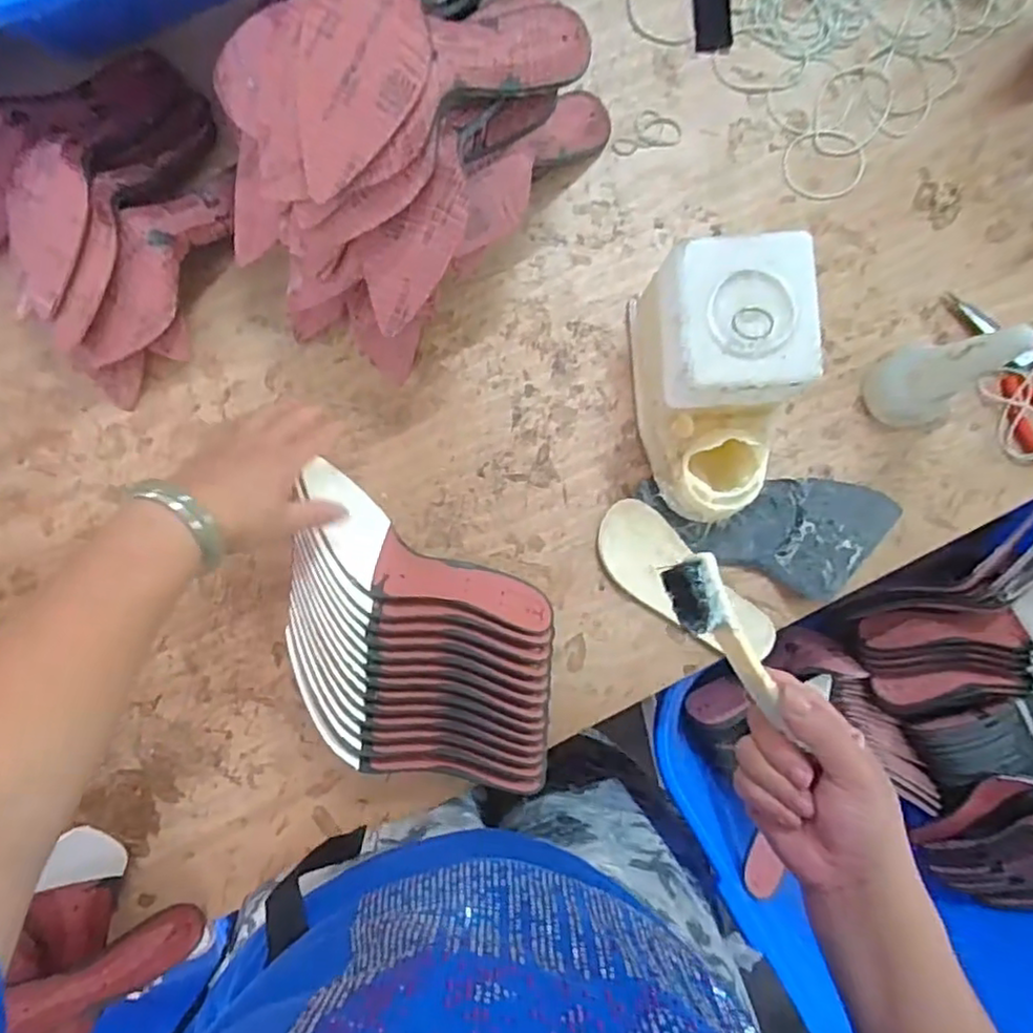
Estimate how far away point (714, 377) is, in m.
0.504
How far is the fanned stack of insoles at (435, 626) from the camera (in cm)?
57.5
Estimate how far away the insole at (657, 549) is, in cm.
60.6
